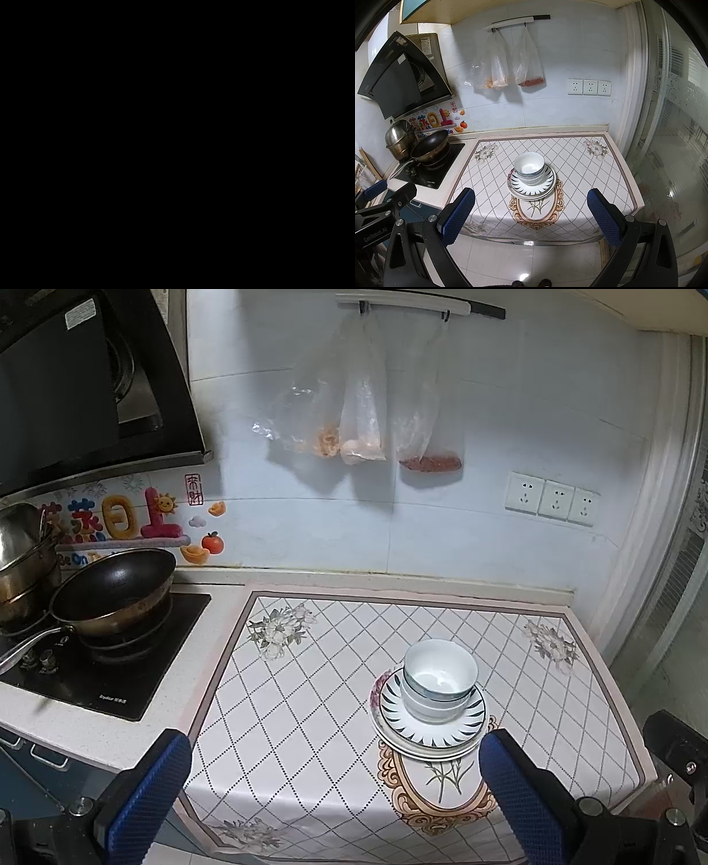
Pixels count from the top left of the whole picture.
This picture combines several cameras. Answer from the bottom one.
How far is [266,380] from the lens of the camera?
2.100 feet

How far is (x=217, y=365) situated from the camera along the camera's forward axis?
0.616m

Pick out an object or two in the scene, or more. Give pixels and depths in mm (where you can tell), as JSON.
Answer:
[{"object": "cloth-covered table", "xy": [309, 744], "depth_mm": 500}, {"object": "stove", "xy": [101, 658], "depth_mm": 605}, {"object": "black wok", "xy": [116, 594], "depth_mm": 712}, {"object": "steel pot", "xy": [9, 560]}]

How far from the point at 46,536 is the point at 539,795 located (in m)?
1.018

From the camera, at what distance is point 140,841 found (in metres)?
0.059

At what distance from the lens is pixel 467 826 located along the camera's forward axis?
0.429m

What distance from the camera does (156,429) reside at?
603 millimetres

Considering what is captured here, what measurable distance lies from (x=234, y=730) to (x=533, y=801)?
21.30 inches

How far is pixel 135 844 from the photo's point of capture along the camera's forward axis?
2.22 inches

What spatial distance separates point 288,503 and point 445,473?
358 millimetres

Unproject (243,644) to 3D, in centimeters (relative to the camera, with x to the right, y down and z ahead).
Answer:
(-22.8, 13.8, 69.2)

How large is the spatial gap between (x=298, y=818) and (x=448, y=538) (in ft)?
2.205

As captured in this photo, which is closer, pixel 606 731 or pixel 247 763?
pixel 247 763

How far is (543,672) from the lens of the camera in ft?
2.161

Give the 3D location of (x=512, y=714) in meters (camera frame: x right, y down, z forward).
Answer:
(0.295, 0.242, 0.563)

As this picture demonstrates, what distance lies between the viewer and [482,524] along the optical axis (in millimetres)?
796

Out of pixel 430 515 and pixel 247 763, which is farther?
pixel 430 515

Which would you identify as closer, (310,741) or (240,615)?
(310,741)
